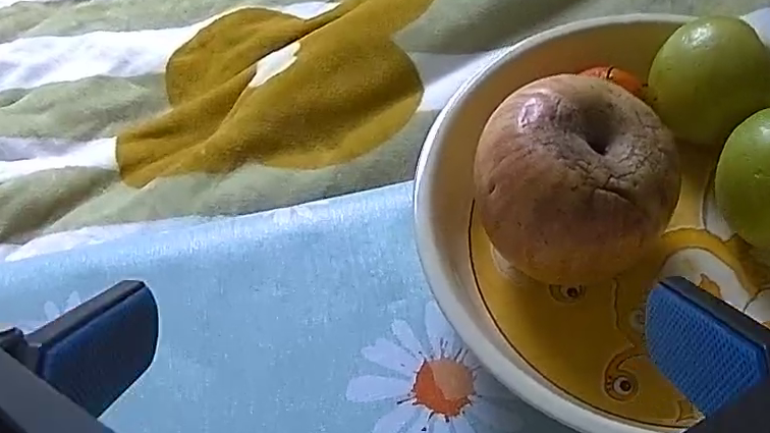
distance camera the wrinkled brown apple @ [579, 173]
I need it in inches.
8.9in
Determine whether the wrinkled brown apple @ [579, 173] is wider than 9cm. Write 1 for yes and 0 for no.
0
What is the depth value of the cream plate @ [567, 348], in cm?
24.9cm
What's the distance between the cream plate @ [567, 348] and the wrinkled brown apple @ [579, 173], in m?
0.067m
